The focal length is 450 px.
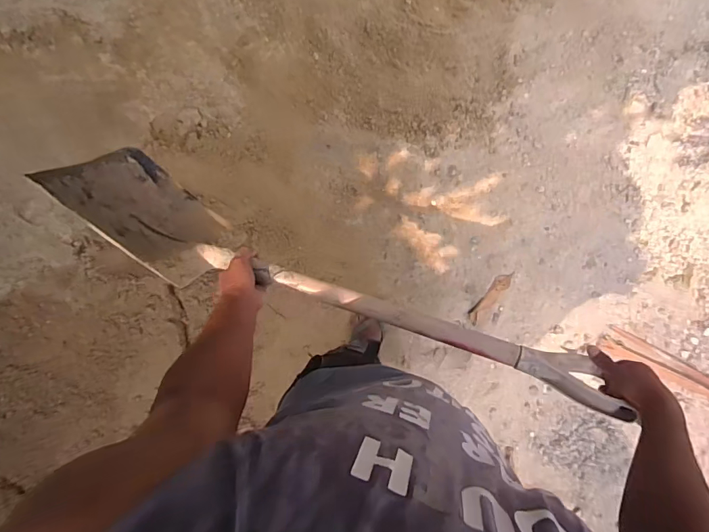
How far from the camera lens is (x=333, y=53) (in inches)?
59.07

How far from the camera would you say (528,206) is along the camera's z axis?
1580mm

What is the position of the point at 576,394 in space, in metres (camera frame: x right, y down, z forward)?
(0.338, 0.197, 0.680)

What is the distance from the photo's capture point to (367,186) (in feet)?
5.064

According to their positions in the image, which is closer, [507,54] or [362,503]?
[362,503]

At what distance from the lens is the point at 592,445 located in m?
1.501

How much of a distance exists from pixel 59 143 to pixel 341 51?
0.927 meters

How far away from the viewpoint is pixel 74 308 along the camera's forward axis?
126.4cm

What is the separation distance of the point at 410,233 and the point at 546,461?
2.909 ft

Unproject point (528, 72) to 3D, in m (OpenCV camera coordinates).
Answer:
(0.641, -0.716, 1.644)

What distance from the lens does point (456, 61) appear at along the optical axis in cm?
153.3

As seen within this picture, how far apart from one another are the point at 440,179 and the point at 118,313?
1.129m

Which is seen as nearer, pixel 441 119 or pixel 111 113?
pixel 111 113

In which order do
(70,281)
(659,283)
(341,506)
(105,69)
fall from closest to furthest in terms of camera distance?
(341,506) < (70,281) < (105,69) < (659,283)

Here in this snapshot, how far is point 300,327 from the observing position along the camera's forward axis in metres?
1.464

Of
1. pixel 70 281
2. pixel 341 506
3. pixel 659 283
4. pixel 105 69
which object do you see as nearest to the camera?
pixel 341 506

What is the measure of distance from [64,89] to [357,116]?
3.006 ft

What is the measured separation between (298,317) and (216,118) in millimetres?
715

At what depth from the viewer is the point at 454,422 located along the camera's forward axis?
17.58 inches

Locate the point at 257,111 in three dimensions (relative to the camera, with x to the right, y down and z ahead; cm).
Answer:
(-33.0, -52.5, 151.3)

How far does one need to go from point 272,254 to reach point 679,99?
5.171 feet

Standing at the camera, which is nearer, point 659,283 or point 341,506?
point 341,506

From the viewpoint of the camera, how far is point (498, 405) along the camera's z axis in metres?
1.511
